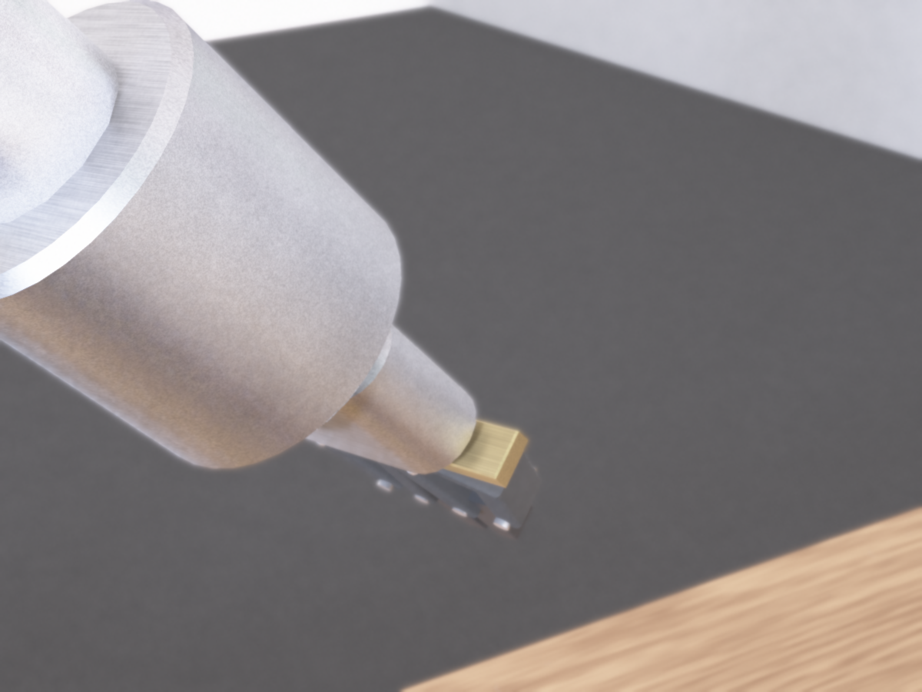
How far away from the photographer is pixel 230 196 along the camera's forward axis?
0.863ft

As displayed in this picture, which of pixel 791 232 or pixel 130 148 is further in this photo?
pixel 791 232

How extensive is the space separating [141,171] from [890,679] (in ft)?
2.379

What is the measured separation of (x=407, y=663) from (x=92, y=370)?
5.783ft

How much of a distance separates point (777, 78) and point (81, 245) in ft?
12.335

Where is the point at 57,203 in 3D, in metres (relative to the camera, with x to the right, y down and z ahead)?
(-0.075, -0.026, 0.254)

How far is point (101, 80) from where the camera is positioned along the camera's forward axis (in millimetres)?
259

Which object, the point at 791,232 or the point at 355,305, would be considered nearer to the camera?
the point at 355,305

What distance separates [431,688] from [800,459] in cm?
166.0

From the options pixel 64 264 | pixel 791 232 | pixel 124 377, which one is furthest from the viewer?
pixel 791 232

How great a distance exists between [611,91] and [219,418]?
12.664ft

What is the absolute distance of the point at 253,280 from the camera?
27.1 cm

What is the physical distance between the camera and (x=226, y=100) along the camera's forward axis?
0.872ft

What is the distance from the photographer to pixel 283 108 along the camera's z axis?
3982 millimetres

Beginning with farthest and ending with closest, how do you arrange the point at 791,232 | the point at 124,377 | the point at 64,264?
the point at 791,232 → the point at 124,377 → the point at 64,264

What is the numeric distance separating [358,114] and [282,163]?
370.4 cm

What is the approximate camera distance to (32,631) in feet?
6.737

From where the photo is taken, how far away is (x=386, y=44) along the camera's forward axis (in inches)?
176.39

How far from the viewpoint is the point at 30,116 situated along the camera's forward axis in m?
0.247

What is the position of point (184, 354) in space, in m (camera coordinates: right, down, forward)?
(-0.055, 0.002, 0.272)

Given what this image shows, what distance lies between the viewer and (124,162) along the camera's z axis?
0.249m

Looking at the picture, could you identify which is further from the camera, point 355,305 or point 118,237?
point 355,305

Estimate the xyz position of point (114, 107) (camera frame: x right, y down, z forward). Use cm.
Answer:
(-6.6, -4.5, 26.1)
